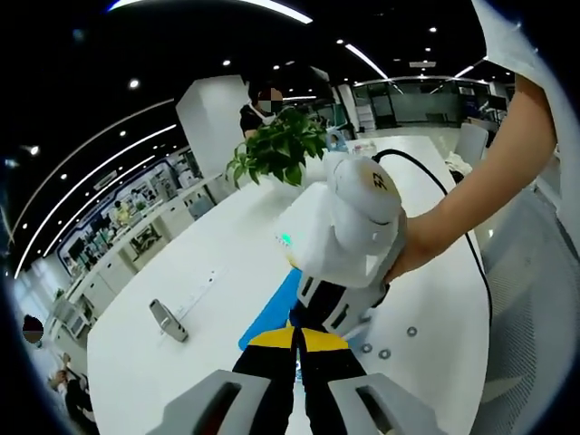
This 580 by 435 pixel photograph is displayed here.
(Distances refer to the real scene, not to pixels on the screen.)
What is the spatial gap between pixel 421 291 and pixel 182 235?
3.244ft

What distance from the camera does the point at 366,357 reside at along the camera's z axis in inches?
8.12

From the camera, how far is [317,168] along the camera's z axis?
0.99m

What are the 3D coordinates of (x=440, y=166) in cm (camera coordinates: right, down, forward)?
(58.2, -27.9, 59.8)

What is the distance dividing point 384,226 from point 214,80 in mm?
3366

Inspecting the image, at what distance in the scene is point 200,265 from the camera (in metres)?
0.54

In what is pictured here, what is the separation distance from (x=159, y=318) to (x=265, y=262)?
283 millimetres

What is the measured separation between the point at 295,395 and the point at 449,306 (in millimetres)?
257

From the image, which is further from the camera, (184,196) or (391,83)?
(391,83)

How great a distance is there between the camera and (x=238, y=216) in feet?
2.52

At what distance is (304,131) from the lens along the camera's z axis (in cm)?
59.3

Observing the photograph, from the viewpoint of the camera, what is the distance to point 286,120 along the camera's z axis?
591 millimetres

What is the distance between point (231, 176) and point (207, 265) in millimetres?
338

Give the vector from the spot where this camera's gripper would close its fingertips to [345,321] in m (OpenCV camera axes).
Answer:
(0.035, 0.015, 0.031)

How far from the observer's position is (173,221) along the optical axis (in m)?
2.02

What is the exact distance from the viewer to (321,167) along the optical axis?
3.223ft

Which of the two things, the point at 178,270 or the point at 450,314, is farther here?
the point at 178,270

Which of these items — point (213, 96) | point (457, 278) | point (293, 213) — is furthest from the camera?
point (213, 96)

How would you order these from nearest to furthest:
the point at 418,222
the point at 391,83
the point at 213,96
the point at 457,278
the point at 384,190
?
the point at 384,190 < the point at 418,222 < the point at 457,278 < the point at 213,96 < the point at 391,83

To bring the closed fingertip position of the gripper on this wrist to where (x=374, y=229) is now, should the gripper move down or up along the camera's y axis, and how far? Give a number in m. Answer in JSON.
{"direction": "up", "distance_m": 0.060}

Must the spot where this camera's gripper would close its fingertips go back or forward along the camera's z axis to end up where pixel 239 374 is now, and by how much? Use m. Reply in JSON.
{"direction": "back", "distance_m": 0.063}

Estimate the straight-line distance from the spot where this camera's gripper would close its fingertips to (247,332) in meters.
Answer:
0.16

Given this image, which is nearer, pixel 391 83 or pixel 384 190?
pixel 384 190

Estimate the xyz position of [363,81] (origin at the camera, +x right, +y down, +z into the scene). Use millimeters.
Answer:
(1843, -4425, 4000)

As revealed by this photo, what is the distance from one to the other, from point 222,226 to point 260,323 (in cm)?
58.2

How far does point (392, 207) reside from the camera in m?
0.08

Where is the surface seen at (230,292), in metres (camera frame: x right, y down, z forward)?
(-0.157, 0.132, 0.399)
